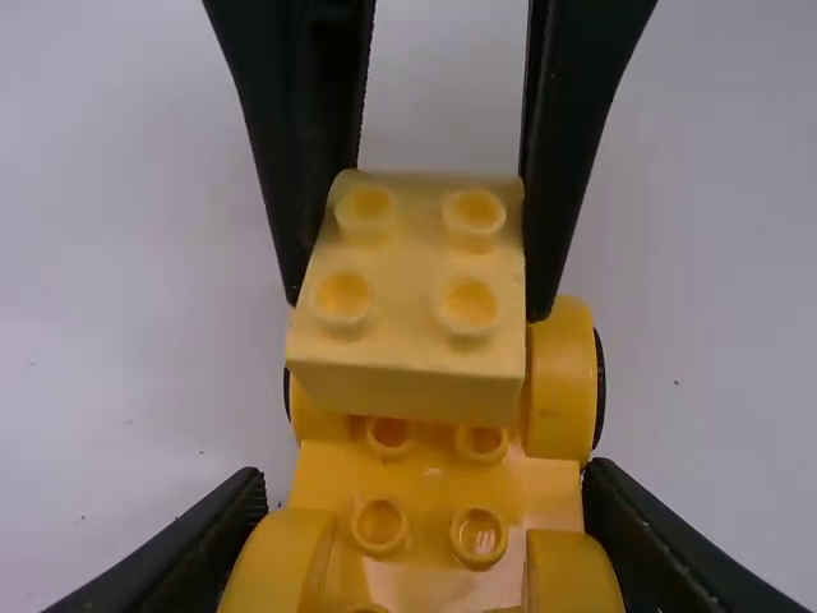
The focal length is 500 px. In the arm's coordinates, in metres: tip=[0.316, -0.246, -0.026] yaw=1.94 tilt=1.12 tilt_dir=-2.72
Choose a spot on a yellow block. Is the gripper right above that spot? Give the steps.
Yellow block: pixel (406, 328)
Spot straight below the gripper: (422, 492)
Error right in the picture ≈ 0.002 m
Error up in the picture ≈ 0.009 m
Picture right, in the arm's axes = (cos(yaw), sin(yaw)) = (cos(1.94), sin(1.94)) = (-0.361, 0.933)
Picture up, in the arm's axes = (-sin(yaw), cos(yaw)) = (-0.933, -0.361)
Move = error right · picture right + error up · picture up = 0.002 · (-0.361, 0.933) + 0.009 · (-0.933, -0.361) = (-0.009, -0.001) m
Target = tip + move = (0.316, -0.246) + (-0.009, -0.001) = (0.307, -0.247) m
Distance to move = √((-0.009)² + (-0.001)²) = 0.009 m
Lined up (within 0.02 m)? 0.009 < 0.02, so yes
